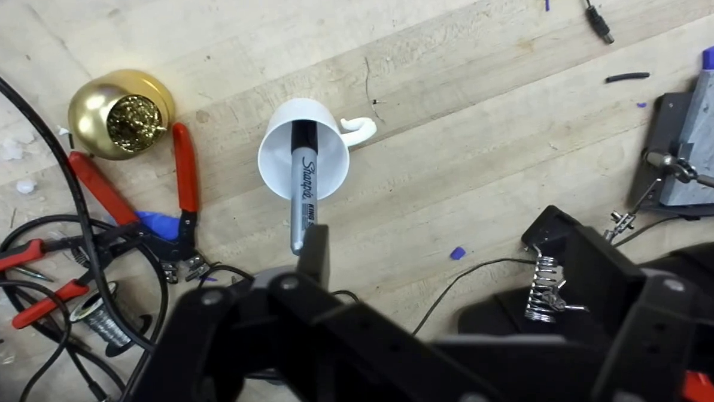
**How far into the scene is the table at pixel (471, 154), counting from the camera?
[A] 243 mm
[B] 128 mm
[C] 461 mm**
[C]

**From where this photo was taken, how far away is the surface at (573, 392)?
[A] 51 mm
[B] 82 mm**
[B]

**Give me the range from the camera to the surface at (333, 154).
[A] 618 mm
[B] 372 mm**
[B]

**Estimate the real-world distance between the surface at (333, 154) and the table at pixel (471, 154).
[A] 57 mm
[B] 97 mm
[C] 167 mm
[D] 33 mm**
[C]

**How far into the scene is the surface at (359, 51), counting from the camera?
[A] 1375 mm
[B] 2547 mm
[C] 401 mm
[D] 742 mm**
[C]

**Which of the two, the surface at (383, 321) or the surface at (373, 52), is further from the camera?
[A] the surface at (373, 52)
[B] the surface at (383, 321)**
[A]

